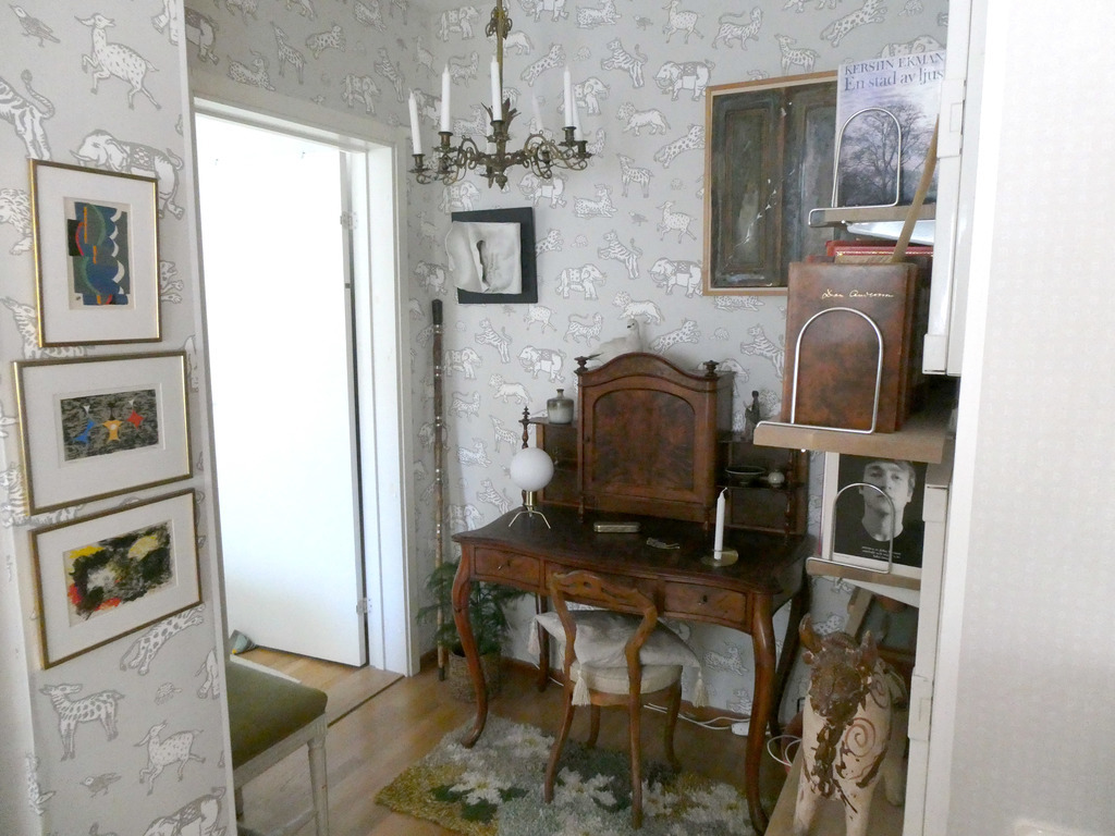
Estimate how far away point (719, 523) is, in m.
2.230
